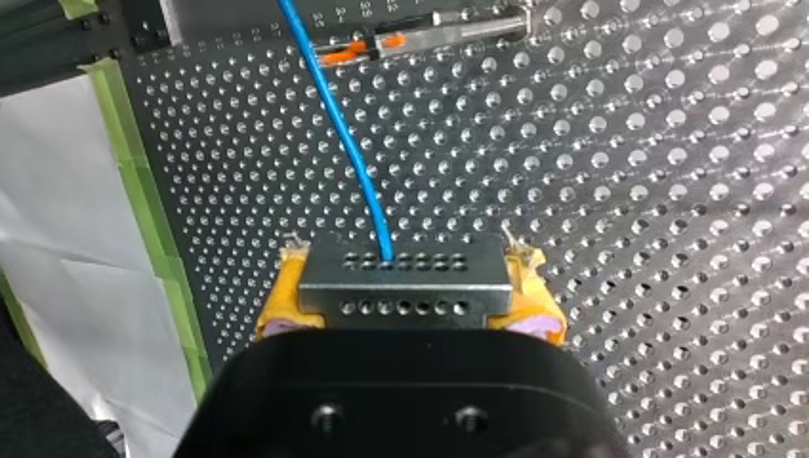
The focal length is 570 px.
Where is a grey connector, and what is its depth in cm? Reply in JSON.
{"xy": [401, 277], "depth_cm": 11.5}
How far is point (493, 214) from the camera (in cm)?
37.7
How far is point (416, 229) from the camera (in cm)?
41.4
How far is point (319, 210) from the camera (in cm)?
45.5
